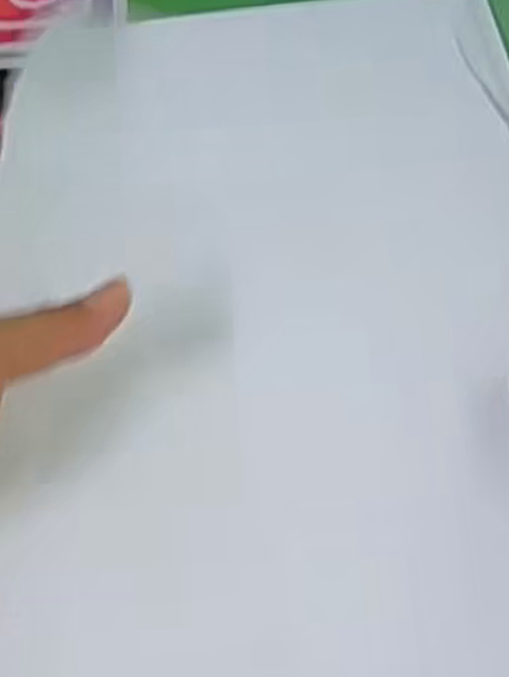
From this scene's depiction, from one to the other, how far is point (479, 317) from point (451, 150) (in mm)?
79

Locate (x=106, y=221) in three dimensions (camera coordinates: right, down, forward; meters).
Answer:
(-0.056, -0.045, 0.377)

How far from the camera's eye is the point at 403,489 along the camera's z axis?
1.119 ft

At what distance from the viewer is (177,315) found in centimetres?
36.5

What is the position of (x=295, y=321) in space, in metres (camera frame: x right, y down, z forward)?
(0.015, -0.007, 0.370)

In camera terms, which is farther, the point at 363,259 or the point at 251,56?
the point at 251,56

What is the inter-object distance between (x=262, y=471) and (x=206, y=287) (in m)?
0.07

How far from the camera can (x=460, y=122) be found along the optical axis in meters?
0.41

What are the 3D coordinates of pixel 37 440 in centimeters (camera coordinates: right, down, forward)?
(-7.0, 3.2, 32.7)

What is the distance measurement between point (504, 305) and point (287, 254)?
0.08m

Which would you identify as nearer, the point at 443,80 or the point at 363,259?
the point at 363,259

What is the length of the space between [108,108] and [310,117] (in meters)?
0.09

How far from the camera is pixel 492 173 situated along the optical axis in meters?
0.39

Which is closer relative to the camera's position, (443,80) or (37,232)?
(37,232)

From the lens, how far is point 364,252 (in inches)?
15.11

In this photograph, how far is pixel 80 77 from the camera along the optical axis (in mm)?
405

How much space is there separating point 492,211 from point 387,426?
0.10 metres

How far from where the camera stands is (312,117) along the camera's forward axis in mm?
416

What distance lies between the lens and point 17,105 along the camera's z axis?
387 mm

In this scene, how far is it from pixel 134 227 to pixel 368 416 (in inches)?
4.36

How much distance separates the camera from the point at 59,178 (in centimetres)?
37.7
